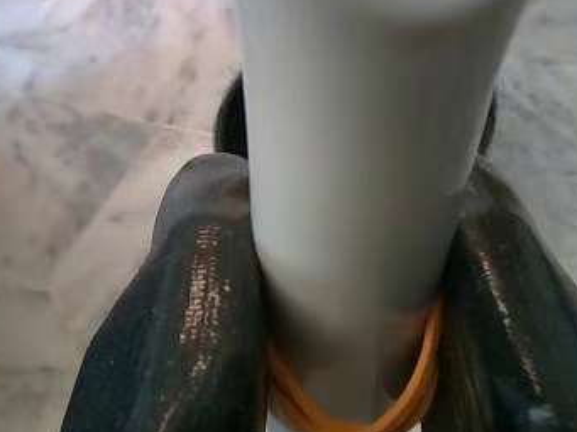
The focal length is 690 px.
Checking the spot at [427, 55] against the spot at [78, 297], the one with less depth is the spot at [427, 55].
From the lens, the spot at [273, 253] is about 6.9 cm away.
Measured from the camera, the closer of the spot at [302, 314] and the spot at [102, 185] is the spot at [302, 314].
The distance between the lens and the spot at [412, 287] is 7.0 cm.
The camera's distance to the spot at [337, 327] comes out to 7.2 cm.
